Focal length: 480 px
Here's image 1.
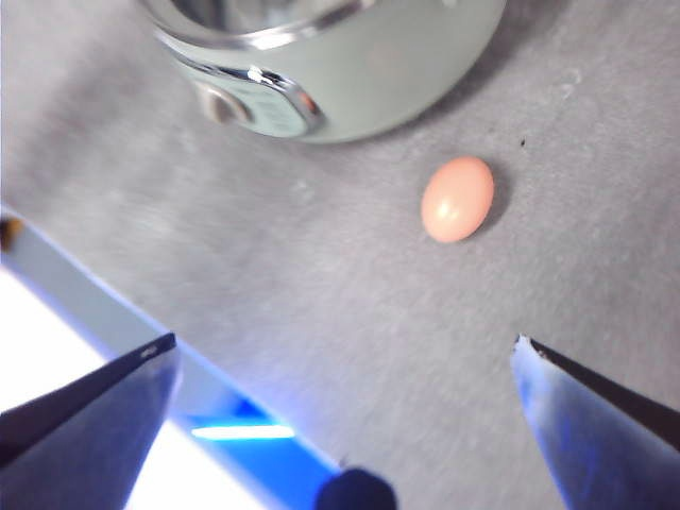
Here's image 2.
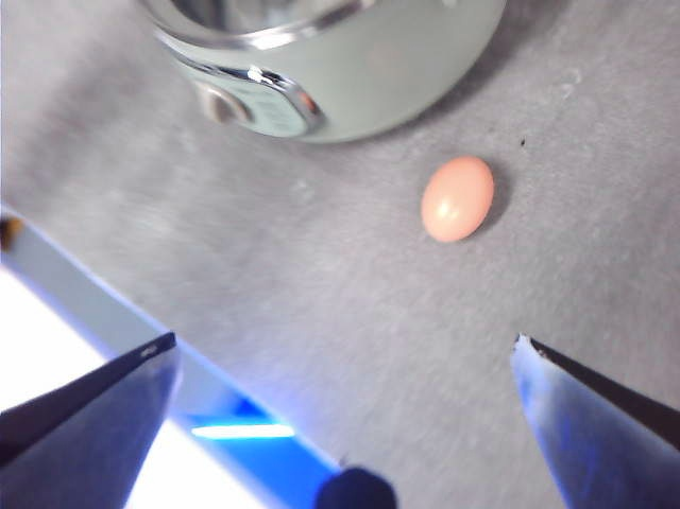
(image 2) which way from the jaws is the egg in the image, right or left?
Right.

